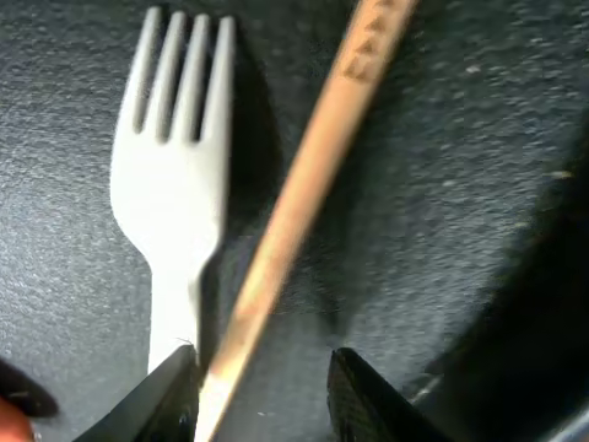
Query: Which way in the onboard image, up or down, gets the tool pointing at the white plastic fork at pixel (173, 172)?
Result: up
Query: How far to the side of the end effector does the white plastic fork at pixel (173, 172) lie? Use centimeters.
Result: 2.0 centimetres left
Query: How far in front of the end effector tip, along its axis, is the white plastic fork at pixel (173, 172)? Use centimeters.
Result: 1.2 centimetres
